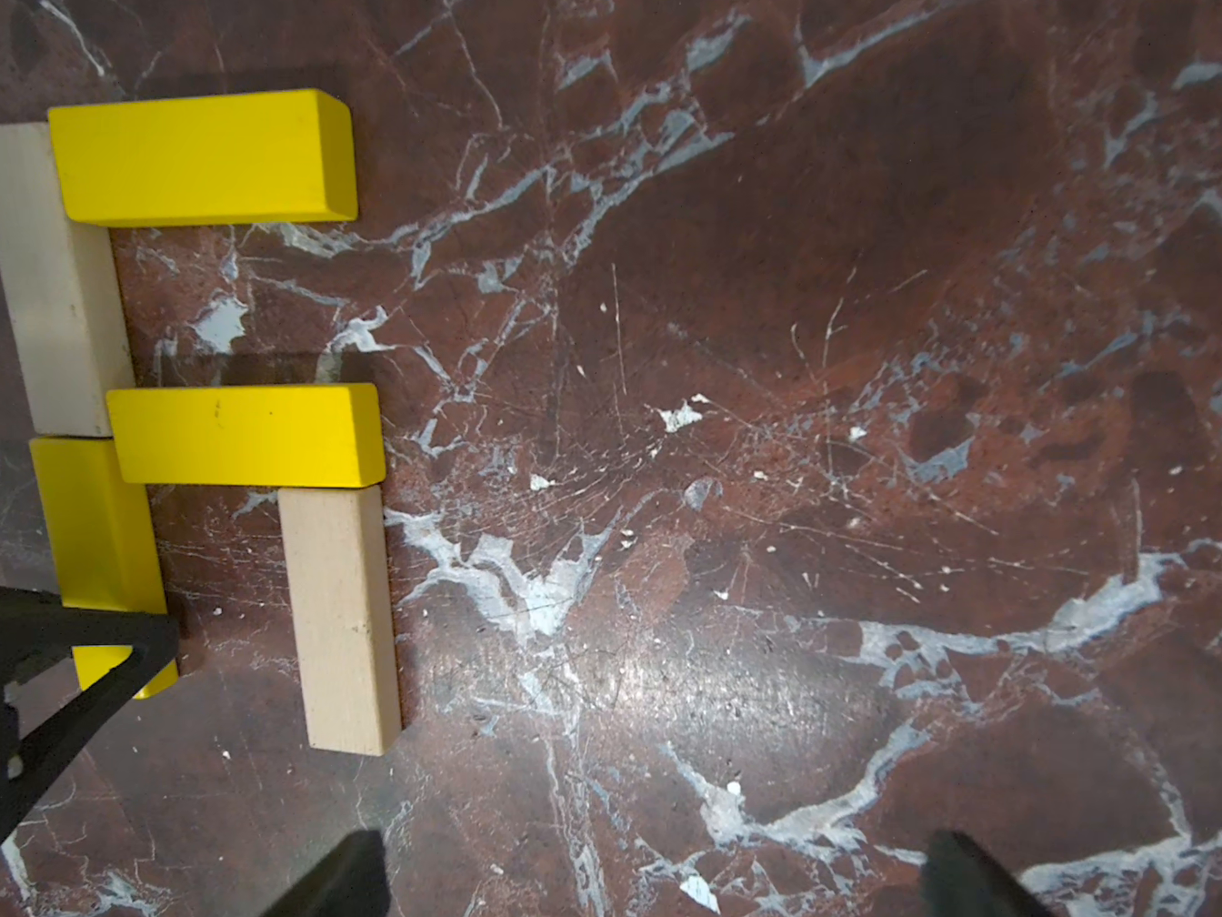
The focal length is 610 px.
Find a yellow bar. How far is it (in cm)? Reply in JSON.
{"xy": [267, 437], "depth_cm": 19.6}
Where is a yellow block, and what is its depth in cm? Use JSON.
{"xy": [243, 156], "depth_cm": 17.7}
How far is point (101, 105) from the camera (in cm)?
18.1
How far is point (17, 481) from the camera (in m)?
0.236
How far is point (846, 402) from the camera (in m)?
0.178
